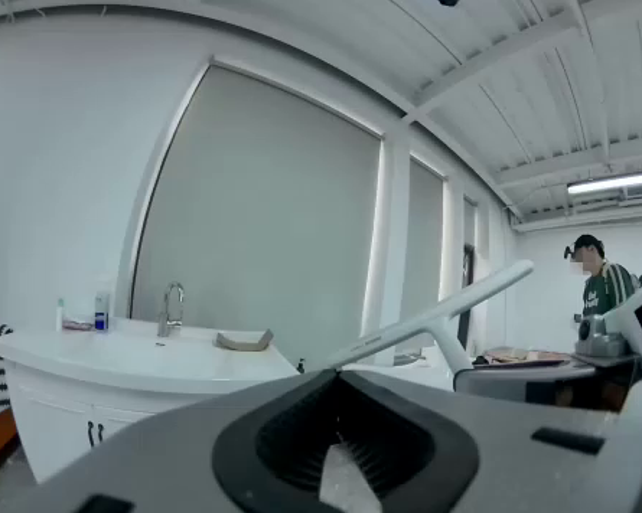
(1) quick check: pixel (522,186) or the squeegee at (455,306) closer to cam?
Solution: the squeegee at (455,306)
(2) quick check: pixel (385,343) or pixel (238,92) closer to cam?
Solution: pixel (385,343)
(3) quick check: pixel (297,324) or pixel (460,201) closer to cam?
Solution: pixel (297,324)
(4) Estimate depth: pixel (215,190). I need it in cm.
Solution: 123 centimeters
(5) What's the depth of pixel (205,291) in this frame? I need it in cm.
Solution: 118 centimeters
